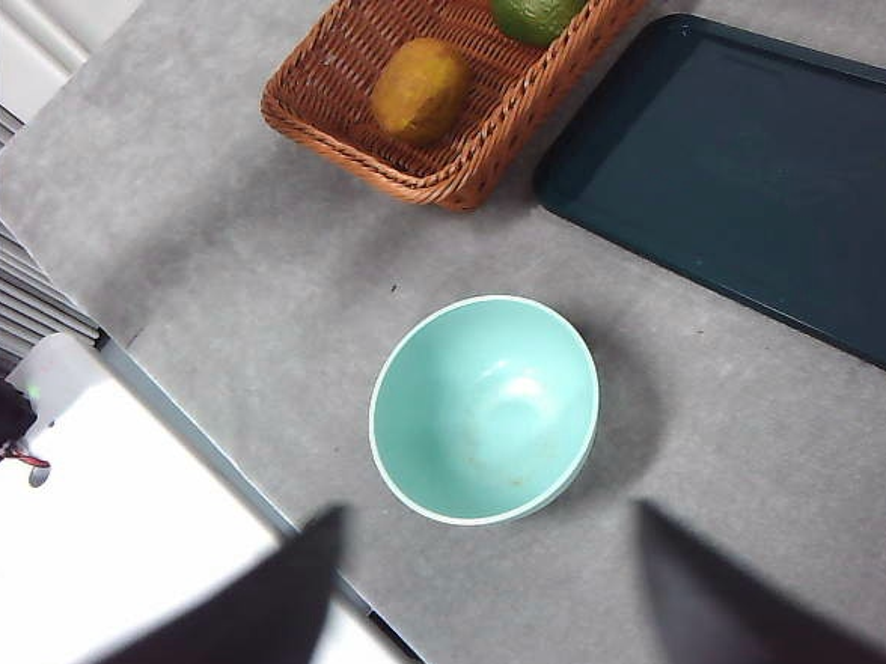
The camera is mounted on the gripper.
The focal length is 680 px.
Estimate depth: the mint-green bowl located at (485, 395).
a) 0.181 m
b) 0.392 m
b)

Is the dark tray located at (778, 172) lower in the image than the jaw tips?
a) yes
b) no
b)

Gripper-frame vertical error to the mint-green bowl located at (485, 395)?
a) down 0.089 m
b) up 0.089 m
a)

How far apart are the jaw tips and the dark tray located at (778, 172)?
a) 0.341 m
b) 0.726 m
a)

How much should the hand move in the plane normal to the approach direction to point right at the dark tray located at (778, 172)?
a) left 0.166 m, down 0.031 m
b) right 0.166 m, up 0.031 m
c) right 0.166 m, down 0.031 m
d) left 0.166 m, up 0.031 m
b)

